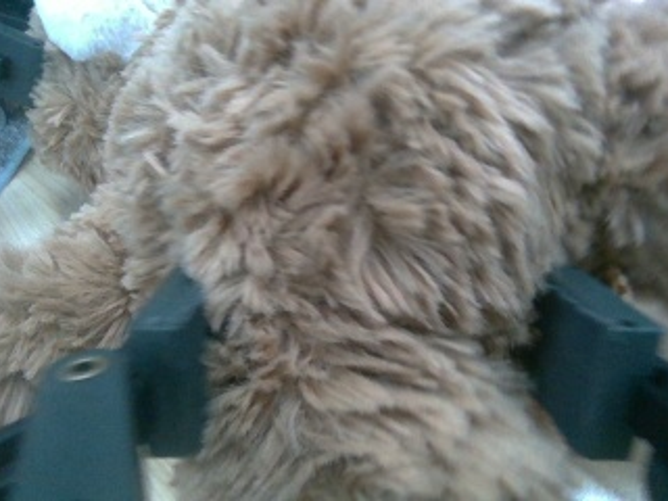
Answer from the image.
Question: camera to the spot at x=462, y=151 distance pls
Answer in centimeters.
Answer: 7.6cm

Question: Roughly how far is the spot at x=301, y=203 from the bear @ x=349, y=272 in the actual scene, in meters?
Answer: 0.015m

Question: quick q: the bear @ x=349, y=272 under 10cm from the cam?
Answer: Yes

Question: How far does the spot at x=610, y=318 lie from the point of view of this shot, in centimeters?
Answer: 7.1cm

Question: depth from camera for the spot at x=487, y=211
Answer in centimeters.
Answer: 7.6cm

